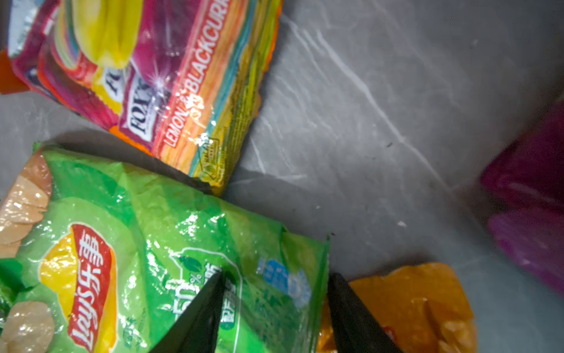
Is the bag at (122, 244) less than 20 cm out from the lens? Answer yes or no.
yes
Depth to the small orange packet at (412, 305), please. Give it in cm. A rough figure will do.
8
Is it more than 20 cm from the camera to the surface at (257, 254)? Answer yes or no.
no
From where the camera is, is the surface at (87, 226) the more distant one compared to the surface at (69, 95)? Answer yes or no.
yes
Distance of the surface at (492, 132) from the lens (cm)? A rough figure will do.
7
Need the closer of the surface at (221, 68) and the surface at (103, 240) to the camera.
surface at (221, 68)
How far is the surface at (190, 292) from where the picture was taken (cm)? A rough figure will do.
9
